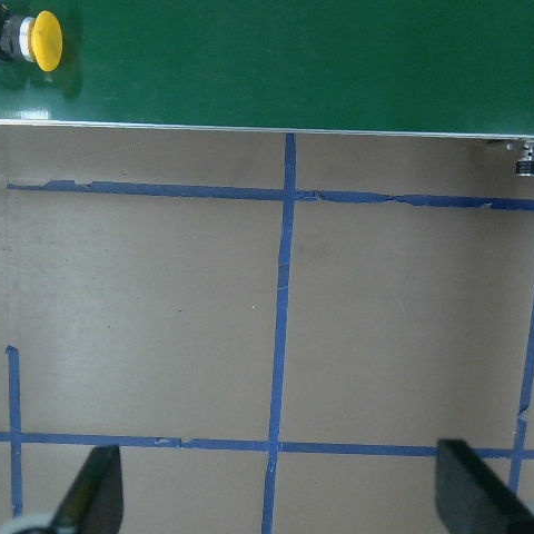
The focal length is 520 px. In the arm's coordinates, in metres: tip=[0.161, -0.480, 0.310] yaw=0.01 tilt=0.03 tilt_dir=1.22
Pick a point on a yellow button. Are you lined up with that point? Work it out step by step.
Yellow button: at (46, 33)
Spot straight below the gripper: (247, 301)
Offset right in the image ≈ -0.139 m
Offset up in the image ≈ 0.206 m
Image right, in the arm's axes = (cos(yaw), sin(yaw)) = (cos(0.01), sin(0.01)) = (1.000, 0.010)
Image up, in the arm's axes = (-sin(yaw), cos(yaw)) = (-0.010, 1.000)
Move = offset right × image right + offset up × image up = -0.139 × (1.000, 0.010) + 0.206 × (-0.010, 1.000) = (-0.141, 0.205) m
Target = tip + move = (0.161, -0.480) + (-0.141, 0.205) = (0.020, -0.275) m
Distance to move = √((-0.141)² + 0.205²) = 0.249 m
Lined up (within 0.02 m)? 0.249 ≥ 0.02, so no
